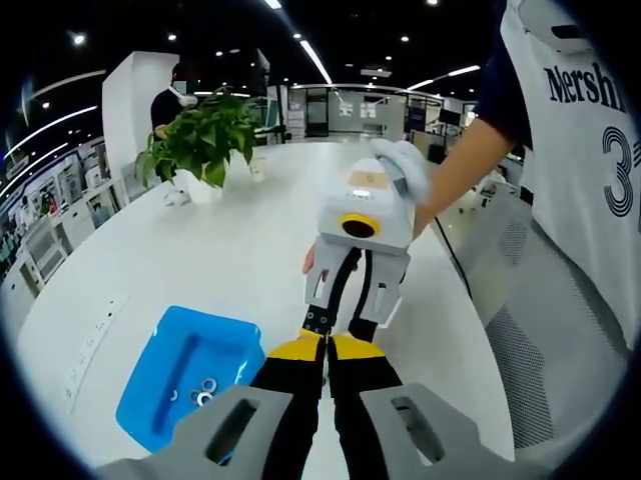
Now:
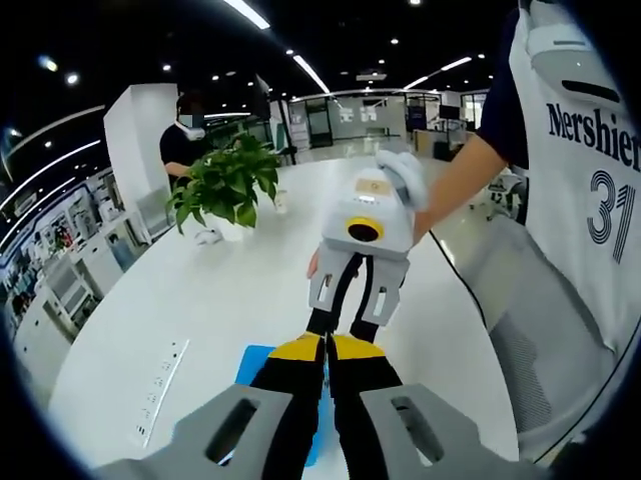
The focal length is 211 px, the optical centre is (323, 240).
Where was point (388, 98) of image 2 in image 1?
[390, 97]
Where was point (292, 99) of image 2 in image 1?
[294, 86]
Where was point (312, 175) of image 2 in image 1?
[301, 154]
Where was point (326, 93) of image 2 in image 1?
[328, 84]
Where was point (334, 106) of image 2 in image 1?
[334, 98]
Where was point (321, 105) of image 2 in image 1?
[321, 95]
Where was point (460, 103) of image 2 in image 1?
[461, 110]
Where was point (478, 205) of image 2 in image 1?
[468, 209]
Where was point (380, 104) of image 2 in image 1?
[381, 102]
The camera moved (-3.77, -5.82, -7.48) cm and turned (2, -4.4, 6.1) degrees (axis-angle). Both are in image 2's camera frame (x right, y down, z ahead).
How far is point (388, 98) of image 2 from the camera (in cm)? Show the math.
Match in image 1: (390, 97)
Lens distortion: too large to triangulate
Depth by eye ≈ 484.4 cm
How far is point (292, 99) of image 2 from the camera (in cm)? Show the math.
Match in image 1: (294, 86)
Lens distortion: too large to triangulate
Depth by eye ≈ 511.5 cm
